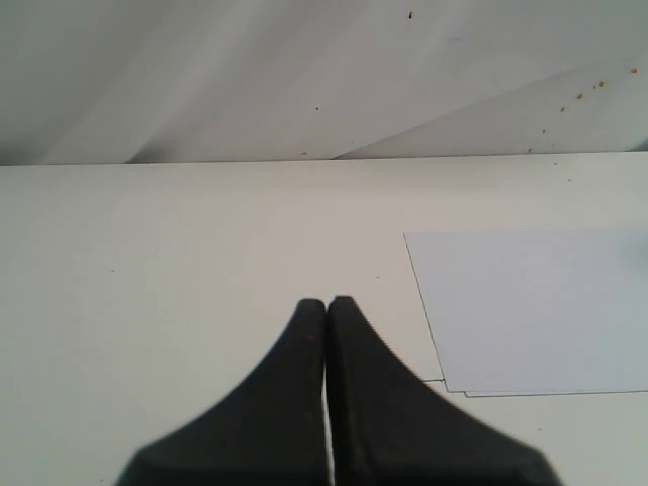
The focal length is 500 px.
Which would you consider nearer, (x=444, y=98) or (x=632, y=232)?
(x=632, y=232)

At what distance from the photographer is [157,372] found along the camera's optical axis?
14.91 inches

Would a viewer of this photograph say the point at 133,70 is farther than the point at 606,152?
No

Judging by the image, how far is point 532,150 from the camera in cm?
73.5

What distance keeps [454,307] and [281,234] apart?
202 millimetres

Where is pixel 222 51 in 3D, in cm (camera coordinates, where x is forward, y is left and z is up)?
(64.3, 12.8, 21.7)

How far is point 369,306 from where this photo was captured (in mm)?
436

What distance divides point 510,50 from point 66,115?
0.600 m

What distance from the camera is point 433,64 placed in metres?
0.655

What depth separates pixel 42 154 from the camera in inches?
28.58

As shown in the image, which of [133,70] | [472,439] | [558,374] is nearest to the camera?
[472,439]

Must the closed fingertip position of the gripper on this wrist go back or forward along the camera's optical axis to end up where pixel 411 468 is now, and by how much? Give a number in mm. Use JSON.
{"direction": "back", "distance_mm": 68}

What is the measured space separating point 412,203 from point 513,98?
0.228m

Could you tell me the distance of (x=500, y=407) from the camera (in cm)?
34.5

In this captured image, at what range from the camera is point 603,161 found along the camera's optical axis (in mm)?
698

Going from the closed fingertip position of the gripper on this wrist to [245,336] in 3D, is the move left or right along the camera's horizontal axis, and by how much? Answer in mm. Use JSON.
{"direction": "left", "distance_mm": 64}

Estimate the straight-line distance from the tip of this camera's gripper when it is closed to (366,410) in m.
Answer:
0.051

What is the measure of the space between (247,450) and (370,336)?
1.72 inches

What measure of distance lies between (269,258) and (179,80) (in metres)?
0.309

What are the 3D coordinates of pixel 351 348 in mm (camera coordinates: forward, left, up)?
(91, -5, -23)

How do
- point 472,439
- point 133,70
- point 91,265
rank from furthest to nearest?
point 133,70 > point 91,265 > point 472,439

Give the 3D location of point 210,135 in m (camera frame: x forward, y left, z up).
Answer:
(0.713, 0.160, 0.122)

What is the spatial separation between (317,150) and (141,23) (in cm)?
27.9

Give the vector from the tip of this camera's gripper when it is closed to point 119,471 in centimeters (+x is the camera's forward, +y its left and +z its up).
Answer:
(19.1, 12.6, -12.3)

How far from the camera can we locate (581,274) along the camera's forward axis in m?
0.472

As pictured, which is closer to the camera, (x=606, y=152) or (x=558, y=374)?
(x=558, y=374)

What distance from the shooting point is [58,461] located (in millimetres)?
317
